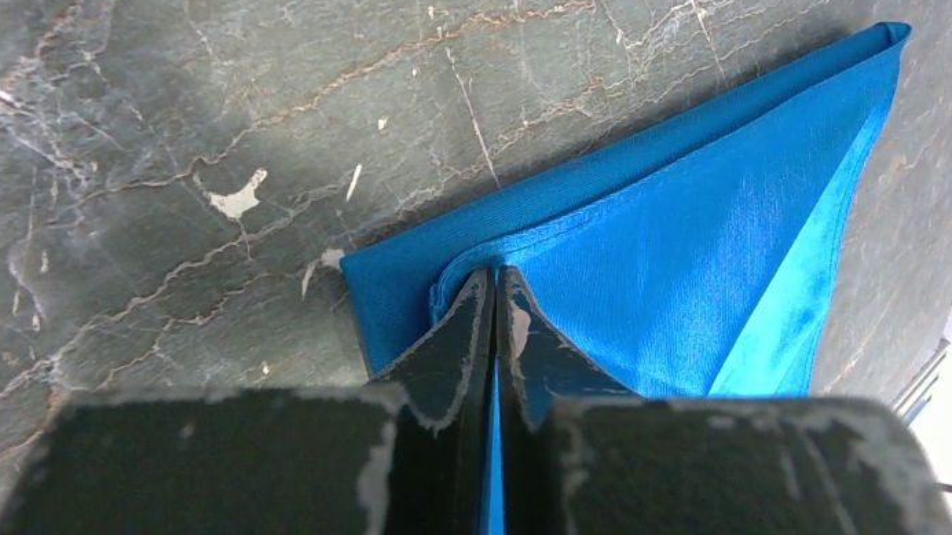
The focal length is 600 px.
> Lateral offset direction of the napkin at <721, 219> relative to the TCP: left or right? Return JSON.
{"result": "right"}
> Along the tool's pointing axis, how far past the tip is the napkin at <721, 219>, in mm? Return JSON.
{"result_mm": 49}
